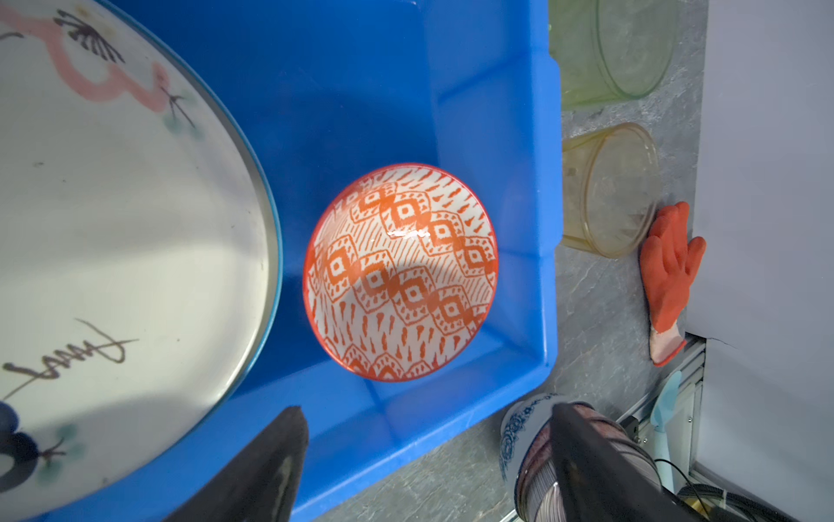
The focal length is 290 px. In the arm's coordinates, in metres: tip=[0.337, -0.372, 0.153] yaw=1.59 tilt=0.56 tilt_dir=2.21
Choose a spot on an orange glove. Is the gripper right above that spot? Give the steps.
Orange glove: at (670, 259)
Where the gripper would land: (347, 323)
Error right in the picture ≈ 0.418 m
Error up in the picture ≈ 0.003 m
Picture right, in the arm's axes = (cos(yaw), sin(yaw)) = (cos(1.59), sin(1.59)) = (-0.019, 1.000)
Picture up, in the arm's axes = (-sin(yaw), cos(yaw)) = (-1.000, -0.019)
Move = error right · picture right + error up · picture up = 0.418 · (-0.019, 1.000) + 0.003 · (-1.000, -0.019) = (-0.011, 0.418) m
New position = tip + move = (0.337, -0.372) + (-0.011, 0.418) = (0.326, 0.046) m
Distance to move = √((-0.011)² + 0.418²) = 0.418 m
Lined up (within 0.02 m)? 0.418 ≥ 0.02, so no
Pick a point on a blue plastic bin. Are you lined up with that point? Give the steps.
Blue plastic bin: at (352, 85)
Where the gripper would land: (347, 323)
Error right in the picture ≈ 0.016 m
Error up in the picture ≈ 0.138 m
Picture right, in the arm's axes = (cos(yaw), sin(yaw)) = (cos(1.59), sin(1.59)) = (-0.019, 1.000)
Picture up, in the arm's axes = (-sin(yaw), cos(yaw)) = (-1.000, -0.019)
Move = error right · picture right + error up · picture up = 0.016 · (-0.019, 1.000) + 0.138 · (-1.000, -0.019) = (-0.138, 0.013) m
New position = tip + move = (0.337, -0.372) + (-0.138, 0.013) = (0.199, -0.359) m
Distance to move = √((-0.138)² + 0.013²) = 0.139 m
Lined up (within 0.02 m)? 0.139 ≥ 0.02, so no
